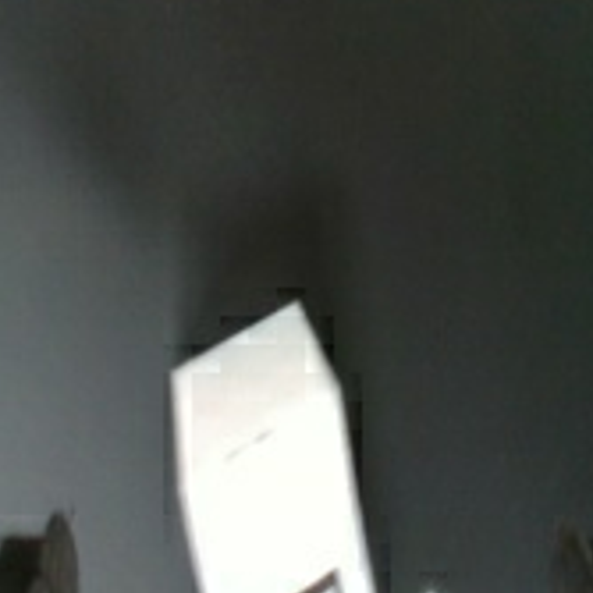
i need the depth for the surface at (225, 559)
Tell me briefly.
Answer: The surface at (225, 559) sits about 10.7 cm away.
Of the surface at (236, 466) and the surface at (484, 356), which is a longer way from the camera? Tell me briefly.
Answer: Looks like the surface at (484, 356).
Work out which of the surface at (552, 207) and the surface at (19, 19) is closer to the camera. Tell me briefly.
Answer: The surface at (19, 19) sits closer.
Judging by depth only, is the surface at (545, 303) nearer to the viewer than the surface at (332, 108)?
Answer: no
